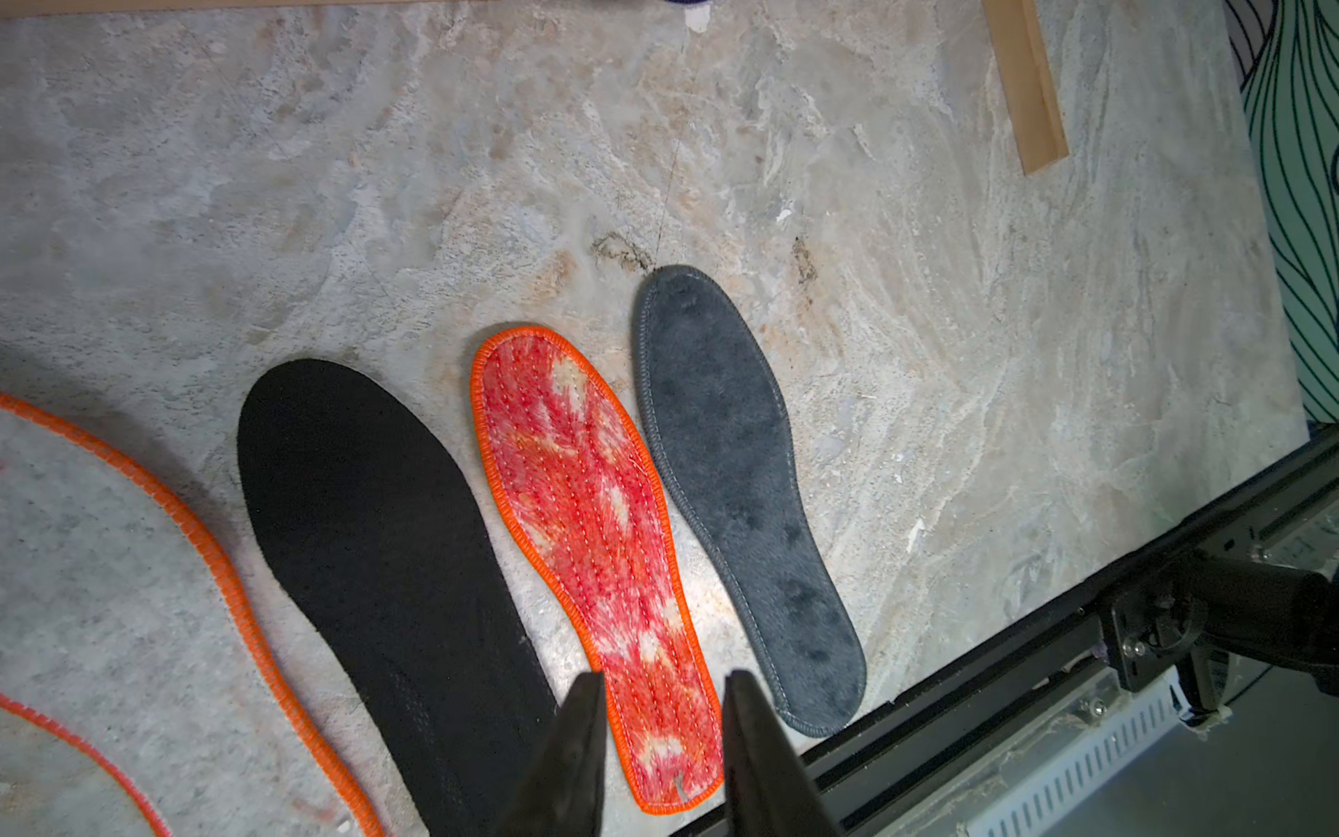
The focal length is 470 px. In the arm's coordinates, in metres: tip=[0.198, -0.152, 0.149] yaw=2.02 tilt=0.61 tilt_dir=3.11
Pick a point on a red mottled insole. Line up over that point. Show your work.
Red mottled insole: pixel (594, 521)
Going straight down, the gripper lands at: (572, 558)
Error right in the picture ≈ 0.011 m
Error up in the picture ≈ 0.016 m
Picture right, in the arm's axes = (cos(yaw), sin(yaw)) = (cos(2.02), sin(2.02)) = (-0.434, 0.901)
Picture up, in the arm's axes = (-sin(yaw), cos(yaw)) = (-0.901, -0.434)
Move = error right * picture right + error up * picture up = 0.011 * (-0.434, 0.901) + 0.016 * (-0.901, -0.434) = (-0.019, 0.003) m
Goal = tip + move = (0.198, -0.152) + (-0.019, 0.003) = (0.179, -0.149) m
Length of the move = sqrt((-0.019)^2 + 0.003^2) = 0.019 m
Already lined up (within 0.02 m)? 0.019 < 0.02, so yes
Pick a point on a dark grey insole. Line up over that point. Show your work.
Dark grey insole: pixel (730, 472)
Going straight down, the gripper lands at: (572, 558)
Error right in the picture ≈ 0.085 m
Error up in the picture ≈ 0.038 m
Picture right, in the arm's axes = (cos(yaw), sin(yaw)) = (cos(2.02), sin(2.02)) = (-0.434, 0.901)
Picture up, in the arm's axes = (-sin(yaw), cos(yaw)) = (-0.901, -0.434)
Move = error right * picture right + error up * picture up = 0.085 * (-0.434, 0.901) + 0.038 * (-0.901, -0.434) = (-0.071, 0.060) m
Goal = tip + move = (0.198, -0.152) + (-0.071, 0.060) = (0.127, -0.092) m
Length of the move = sqrt((-0.071)^2 + 0.060^2) = 0.093 m
Already lined up (within 0.02 m)? 0.093 >= 0.02, so no
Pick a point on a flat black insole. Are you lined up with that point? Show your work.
Flat black insole: pixel (378, 542)
Going straight down, the gripper lands at: (572, 558)
Error right in the picture ≈ -0.082 m
Error up in the picture ≈ 0.011 m
Picture right, in the arm's axes = (cos(yaw), sin(yaw)) = (cos(2.02), sin(2.02)) = (-0.434, 0.901)
Picture up, in the arm's axes = (-sin(yaw), cos(yaw)) = (-0.901, -0.434)
Move = error right * picture right + error up * picture up = -0.082 * (-0.434, 0.901) + 0.011 * (-0.901, -0.434) = (0.026, -0.079) m
Goal = tip + move = (0.198, -0.152) + (0.026, -0.079) = (0.224, -0.231) m
Length of the move = sqrt(0.026^2 + (-0.079)^2) = 0.083 m
Lined up (within 0.02 m)? 0.083 >= 0.02, so no
